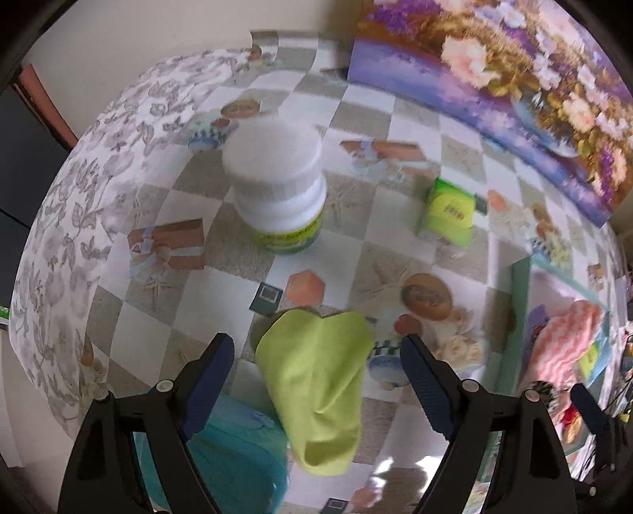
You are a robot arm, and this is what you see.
[request] Which is closer to the camera if you compare the spot at (221, 367) and the spot at (357, 261)?
A: the spot at (357, 261)
B: the spot at (221, 367)
[reply] B
[request] Camera distance of the spot at (430, 132)?
A: 248 mm
B: 119 mm
[reply] A
[request] How far are the spot at (272, 203) and the spot at (430, 132) from each other?
A: 382 mm
B: 256 mm
[reply] B
[request] Which one's further back, the spot at (333, 346) or the spot at (272, 203)?
A: the spot at (333, 346)
B: the spot at (272, 203)
[reply] A
[request] please estimate depth for the spot at (377, 205)
A: 142 mm
B: 217 mm
C: 330 mm
[reply] B
[request] Estimate depth: the spot at (217, 377).
A: 158 mm
B: 502 mm
C: 89 mm
D: 282 mm
[reply] C
[request] Distance of the spot at (217, 377) relative to the spot at (221, 367)?
[reply] 6 mm
